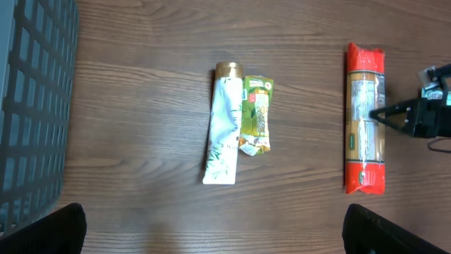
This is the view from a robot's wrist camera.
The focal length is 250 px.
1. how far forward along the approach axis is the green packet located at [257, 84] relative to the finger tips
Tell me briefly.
It's 35.4 cm.
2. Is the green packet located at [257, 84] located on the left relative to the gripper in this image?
Nope.
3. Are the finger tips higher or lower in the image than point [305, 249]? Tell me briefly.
In the image, the finger tips appear higher than point [305, 249].
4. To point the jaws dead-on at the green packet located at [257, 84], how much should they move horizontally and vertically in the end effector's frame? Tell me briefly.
Go 8.2 cm right and 4.4 cm down.
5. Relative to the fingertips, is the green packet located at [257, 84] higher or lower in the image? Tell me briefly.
The green packet located at [257, 84] is higher in the image.
